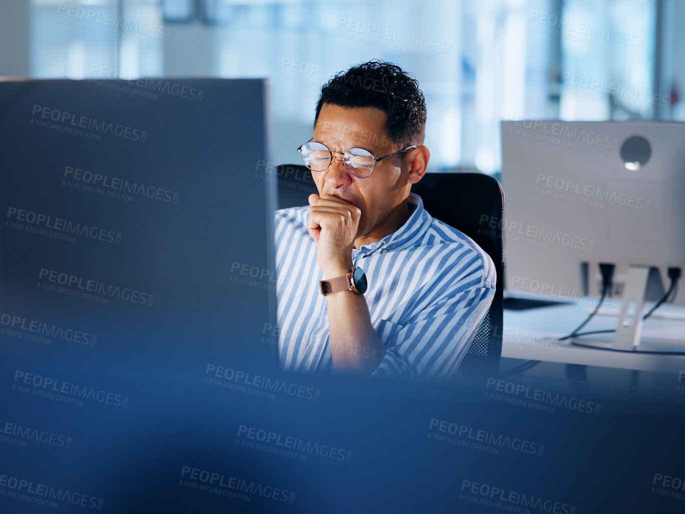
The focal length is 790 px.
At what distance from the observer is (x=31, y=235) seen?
0.88m

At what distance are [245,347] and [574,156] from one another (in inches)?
52.1

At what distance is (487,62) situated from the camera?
5144 millimetres

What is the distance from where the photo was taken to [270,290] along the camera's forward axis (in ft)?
2.64

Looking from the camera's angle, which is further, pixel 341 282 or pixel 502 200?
pixel 502 200

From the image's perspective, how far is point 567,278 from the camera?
6.75ft

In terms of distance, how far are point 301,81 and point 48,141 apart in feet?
12.6

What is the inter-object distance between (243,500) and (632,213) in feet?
4.66

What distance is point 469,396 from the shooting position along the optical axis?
705mm

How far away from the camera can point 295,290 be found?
170cm

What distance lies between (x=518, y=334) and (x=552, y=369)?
0.28 m

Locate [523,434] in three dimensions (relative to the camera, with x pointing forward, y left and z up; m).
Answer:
(0.71, -0.16, -0.16)

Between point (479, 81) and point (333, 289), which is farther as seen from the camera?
point (479, 81)

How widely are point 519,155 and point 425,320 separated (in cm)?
68

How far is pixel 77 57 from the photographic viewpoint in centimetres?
442

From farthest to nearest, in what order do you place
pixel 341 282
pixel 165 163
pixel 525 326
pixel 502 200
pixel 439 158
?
pixel 439 158 > pixel 525 326 > pixel 502 200 > pixel 341 282 > pixel 165 163

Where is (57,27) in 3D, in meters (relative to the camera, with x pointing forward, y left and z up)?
(4.38, 1.58, 1.28)

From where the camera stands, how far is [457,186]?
172cm

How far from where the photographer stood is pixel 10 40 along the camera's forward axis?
4.34 metres

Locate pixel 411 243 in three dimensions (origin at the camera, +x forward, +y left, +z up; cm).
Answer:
(160, -14, 3)

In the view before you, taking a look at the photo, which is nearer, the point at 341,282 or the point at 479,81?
the point at 341,282

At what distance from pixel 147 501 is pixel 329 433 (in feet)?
0.70

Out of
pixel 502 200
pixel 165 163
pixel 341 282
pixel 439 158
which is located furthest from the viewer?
pixel 439 158
